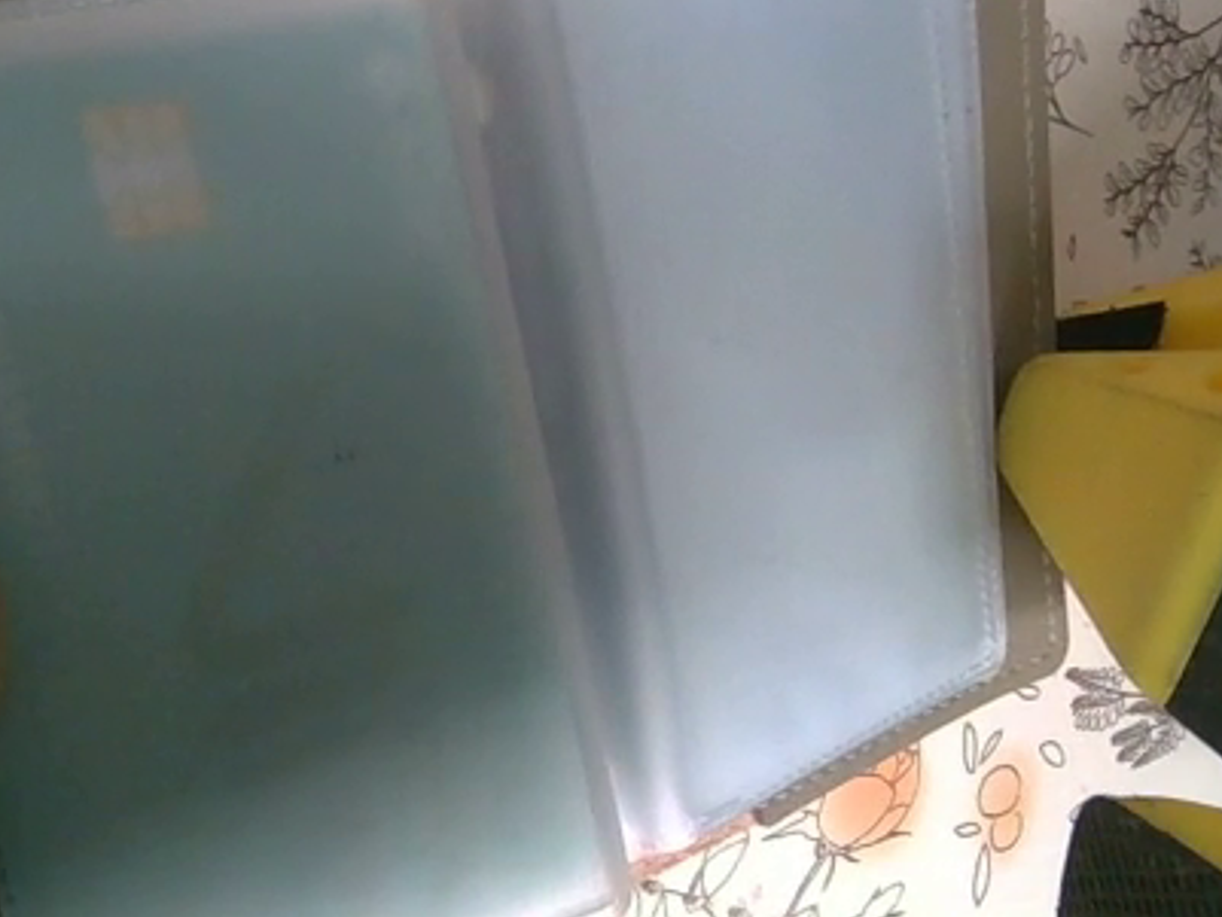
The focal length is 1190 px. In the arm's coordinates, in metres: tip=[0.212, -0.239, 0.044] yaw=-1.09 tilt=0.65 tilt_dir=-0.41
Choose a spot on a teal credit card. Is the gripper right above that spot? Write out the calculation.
Teal credit card: at (150, 309)
Going straight down, the gripper lands at: (422, 787)
Error right in the picture ≈ -0.023 m
Error up in the picture ≈ 0.044 m
Picture right, in the arm's axes = (cos(yaw), sin(yaw)) = (cos(-1.09), sin(-1.09)) = (0.462, -0.887)
Picture up, in the arm's axes = (-sin(yaw), cos(yaw)) = (0.887, 0.462)
Move = error right × picture right + error up × picture up = -0.023 × (0.462, -0.887) + 0.044 × (0.887, 0.462) = (0.028, 0.041) m
Goal = tip + move = (0.212, -0.239) + (0.028, 0.041) = (0.240, -0.198) m
Length of the move = √(0.028² + 0.041²) = 0.050 m
Lined up (within 0.02 m)? 0.050 ≥ 0.02, so no
